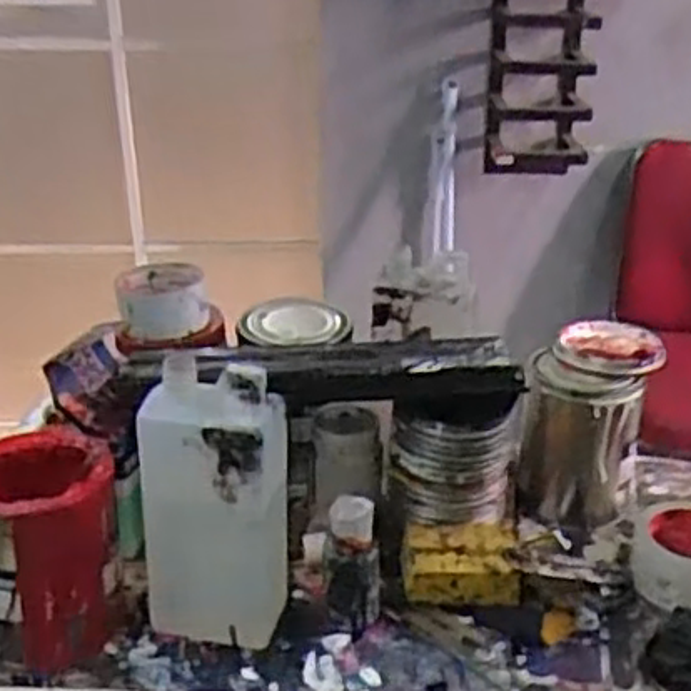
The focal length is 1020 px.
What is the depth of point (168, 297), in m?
0.921
